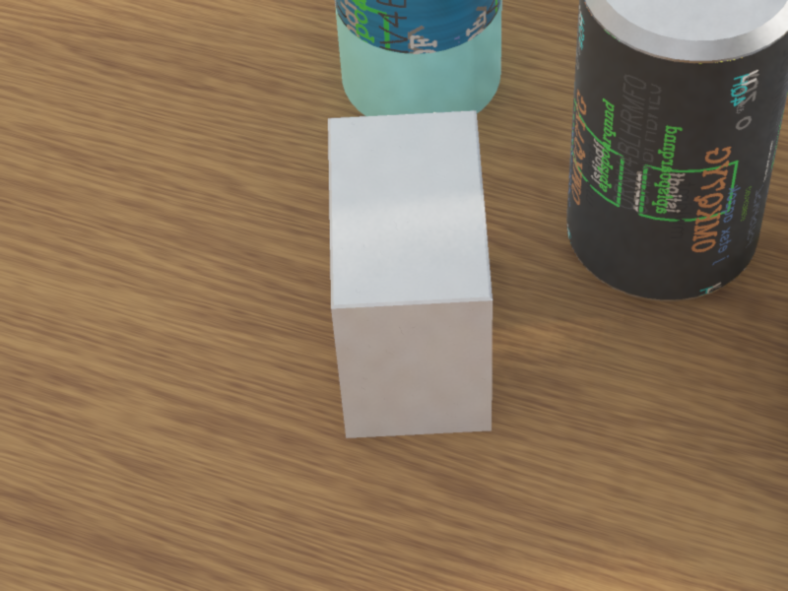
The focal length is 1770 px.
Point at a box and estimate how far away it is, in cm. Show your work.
Pixel: (410, 274)
Edge pixels: (401, 114), (418, 434)
Apparent size = √((418 − 401)² + (434 − 114)²) = 320 px
Physical size ≈ 10.2 cm
Depth = focal length × physical size / apparent size = 1770 × 10.2 / 320 = 56.4 cm
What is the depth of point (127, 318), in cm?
60.4
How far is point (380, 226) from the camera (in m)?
0.532
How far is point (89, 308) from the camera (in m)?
0.608
